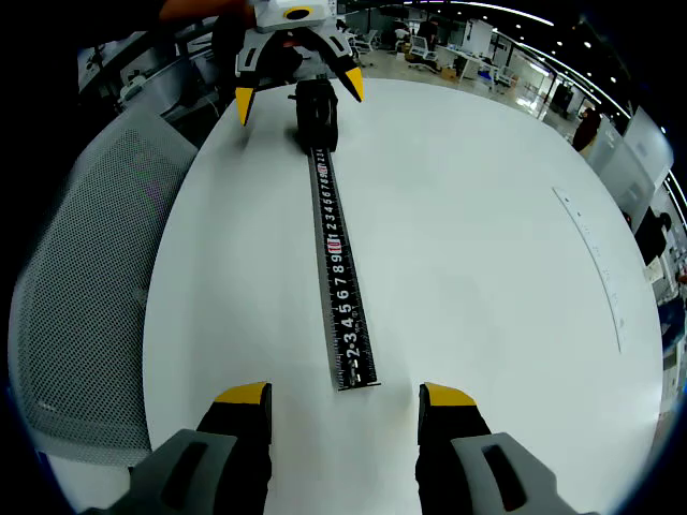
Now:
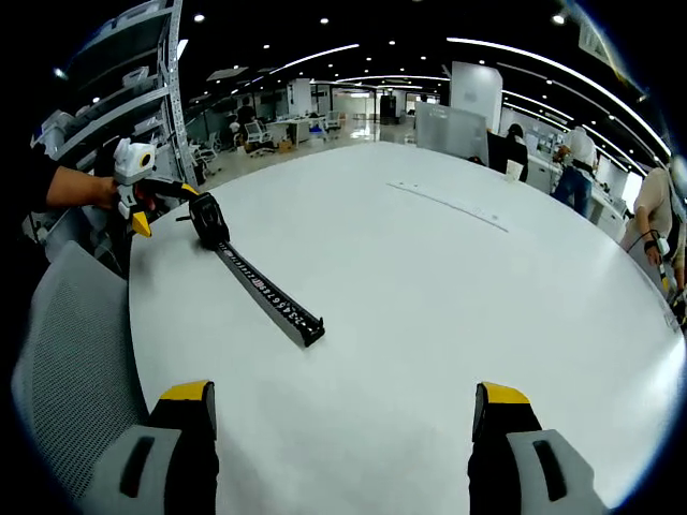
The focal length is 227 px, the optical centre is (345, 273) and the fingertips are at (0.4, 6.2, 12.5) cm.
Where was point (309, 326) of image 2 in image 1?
[357, 359]
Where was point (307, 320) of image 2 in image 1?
[360, 346]
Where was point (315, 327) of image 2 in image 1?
[362, 367]
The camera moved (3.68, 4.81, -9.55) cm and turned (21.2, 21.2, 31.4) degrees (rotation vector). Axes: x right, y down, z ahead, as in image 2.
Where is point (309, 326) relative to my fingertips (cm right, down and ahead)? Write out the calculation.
Same point in image 1: (357, 359)
Lens distortion: small
Corrected for the turn = (357, 359) rotated by (-21.2, -21.2, -31.4) degrees = (350, 474)
Parallax in y = 474 - 326 = 148 px
Pixels from centre = 474 - 273 = 201 px
Depth = (focal length * move down - pixels from centre * move ahead) / parallax = (227 * 4.81 - 201 * (-9.55)) / 148 = (1091.87 - (-1919.55)) / 148 = 3011.42 / 148 = 20.3 cm
Right of the camera ~ -3.3 cm
Down from the camera ~ 4.9 cm
From the fingertips = (right, down, depth) - fingertips = (-3.3, 4.9, 20.3) - (0.4, 6.2, 12.5) = (-3.7, -1.3, 7.8) cm
Would closing now pinch that exact spot? no
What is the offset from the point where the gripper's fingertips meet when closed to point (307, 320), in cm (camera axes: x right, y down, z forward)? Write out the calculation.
Same point in image 1: (360, 346)
Lens distortion: small
Corrected for the turn = (360, 346) rotated by (-21.2, -21.2, -31.4) degrees = (343, 455)
Parallax in y = 455 - 320 = 135 px
Pixels from centre = 455 - 273 = 182 px
Depth = (focal length * move down - pixels from centre * move ahead) / parallax = (227 * 4.81 - 182 * (-9.55)) / 135 = (1091.87 - (-1738.1)) / 135 = 2829.97 / 135 = 21.0 cm
Right of the camera = (x - centre x) * depth / focal length = (307 - 345) * 21.0 / 227 = -3.5 cm
Down from the camera = (y - centre y) * depth / focal length = (320 - 273) * 21.0 / 227 = 4.3 cm
From the fingertips = (right, down, depth) - fingertips = (-3.5, 4.3, 21.0) - (0.4, 6.2, 12.5) = (-3.9, -1.9, 8.5) cm
Would closing now pinch that exact spot? no
